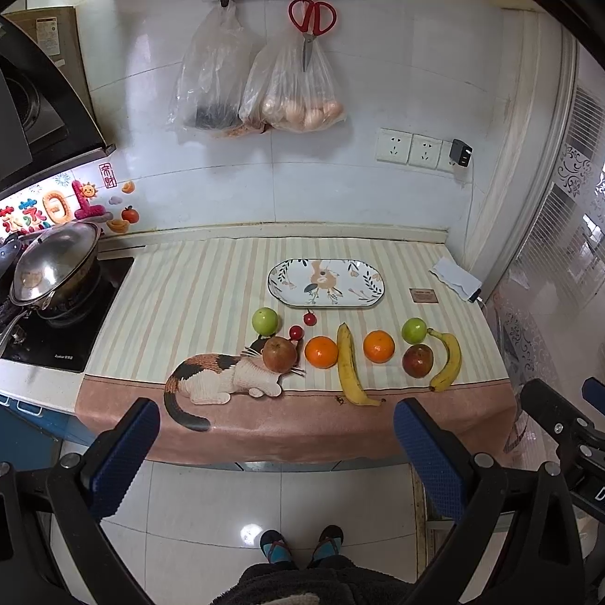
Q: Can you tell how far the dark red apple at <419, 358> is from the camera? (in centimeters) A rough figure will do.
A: 50 centimeters.
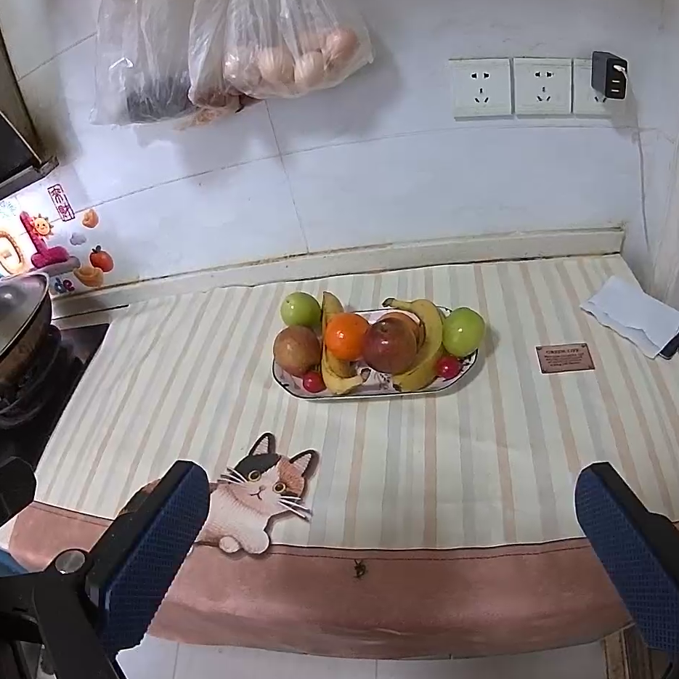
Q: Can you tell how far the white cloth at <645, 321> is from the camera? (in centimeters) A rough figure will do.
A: 57 centimeters.
